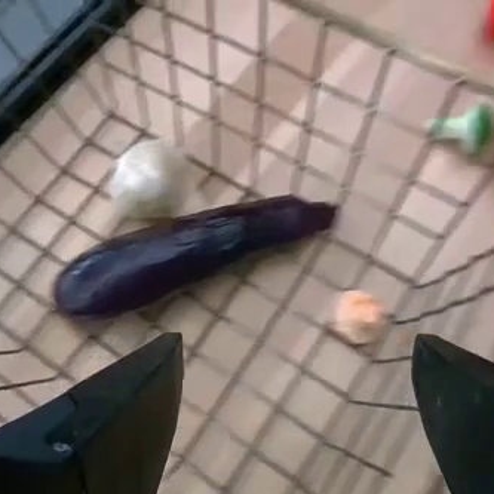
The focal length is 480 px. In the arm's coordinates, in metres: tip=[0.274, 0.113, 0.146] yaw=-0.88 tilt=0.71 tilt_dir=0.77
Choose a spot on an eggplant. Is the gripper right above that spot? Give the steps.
Eggplant: pixel (150, 261)
Spot straight below the gripper: (301, 411)
Gap right in the image ~ -0.076 m
Gap up in the image ~ 0.072 m
Image right, in the arm's axes = (cos(yaw), sin(yaw)) = (cos(-0.88), sin(-0.88)) = (0.637, -0.771)
Image up, in the arm's axes = (-sin(yaw), cos(yaw)) = (0.771, 0.637)
Move = gap right * image right + gap up * image up = -0.076 * (0.637, -0.771) + 0.072 * (0.771, 0.637) = (0.007, 0.104) m
Goal = tip + move = (0.274, 0.113) + (0.007, 0.104) = (0.281, 0.217) m
Length of the move = sqrt(0.007**2 + 0.104**2) = 0.104 m
Lined up (within 0.02 m)? 0.104 >= 0.02, so no
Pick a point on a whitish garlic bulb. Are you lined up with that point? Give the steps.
Whitish garlic bulb: pixel (150, 180)
Spot straight below the gripper: (301, 411)
Gap right in the image ~ -0.078 m
Gap up in the image ~ 0.119 m
Image right, in the arm's axes = (cos(yaw), sin(yaw)) = (cos(-0.88), sin(-0.88)) = (0.637, -0.771)
Image up, in the arm's axes = (-sin(yaw), cos(yaw)) = (0.771, 0.637)
Move = gap right * image right + gap up * image up = -0.078 * (0.637, -0.771) + 0.119 * (0.771, 0.637) = (0.042, 0.136) m
Goal = tip + move = (0.274, 0.113) + (0.042, 0.136) = (0.316, 0.249) m
Length of the move = sqrt(0.042**2 + 0.136**2) = 0.142 m
Lined up (within 0.02 m)? 0.142 >= 0.02, so no
